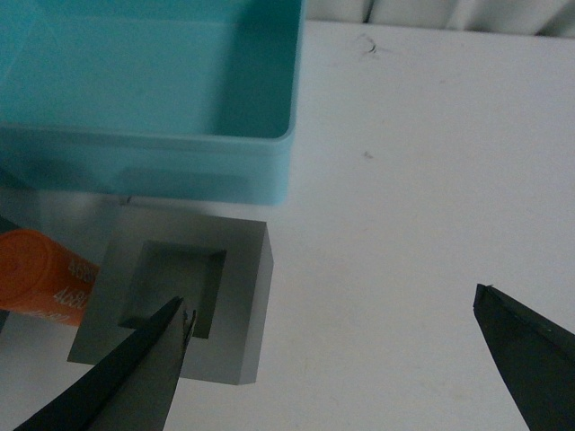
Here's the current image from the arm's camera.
Which one is less far from the gripper tips: the cylinder or the box at (146,98)?
A) the box
B) the cylinder
B) the cylinder
Which way is the square hollow at (171,269), left or right of the gripper jaws?
A) right
B) left
B) left
How far away along the pointing direction is the square hollow at (171,269) from the gripper fingertips?
A) 5.2 centimetres
B) 15.6 centimetres
C) 9.0 centimetres
D) 27.0 centimetres
C) 9.0 centimetres
